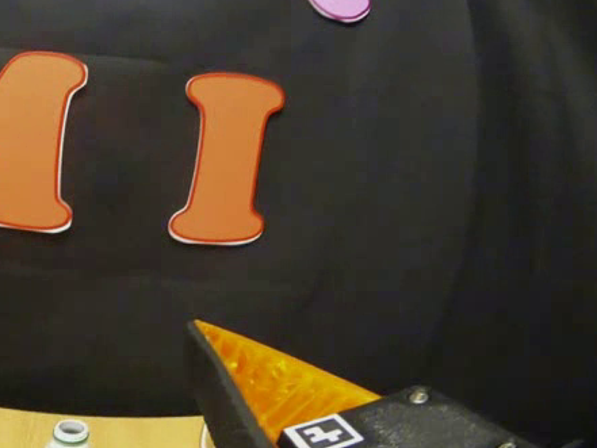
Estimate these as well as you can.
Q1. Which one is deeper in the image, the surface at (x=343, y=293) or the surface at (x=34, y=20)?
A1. The surface at (x=343, y=293).

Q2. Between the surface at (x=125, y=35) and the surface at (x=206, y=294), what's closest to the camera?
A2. The surface at (x=125, y=35).

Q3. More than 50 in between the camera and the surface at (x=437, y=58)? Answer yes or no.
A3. No.

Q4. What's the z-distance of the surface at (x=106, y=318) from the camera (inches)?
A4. Approx. 26.1 in.

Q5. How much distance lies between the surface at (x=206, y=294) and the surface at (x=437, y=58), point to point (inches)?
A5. Approx. 27.1 in.

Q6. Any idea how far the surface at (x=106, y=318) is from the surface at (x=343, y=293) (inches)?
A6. Approx. 17.0 in.

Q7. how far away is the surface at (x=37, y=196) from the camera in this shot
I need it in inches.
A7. Approx. 22.1 in.

